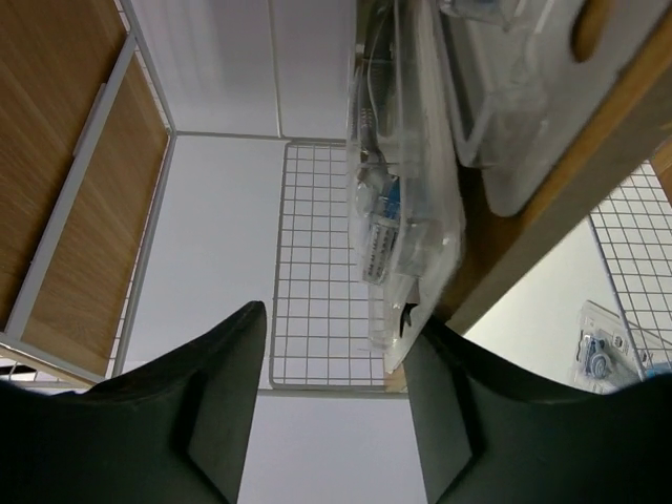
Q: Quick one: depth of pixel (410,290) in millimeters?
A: 106 mm.
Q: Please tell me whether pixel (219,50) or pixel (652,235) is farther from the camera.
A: Pixel (652,235).
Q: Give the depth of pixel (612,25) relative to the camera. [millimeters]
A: 48 mm.
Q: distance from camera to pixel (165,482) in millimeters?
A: 66 mm.
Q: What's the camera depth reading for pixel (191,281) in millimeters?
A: 271 mm.
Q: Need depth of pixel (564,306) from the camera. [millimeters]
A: 471 mm.
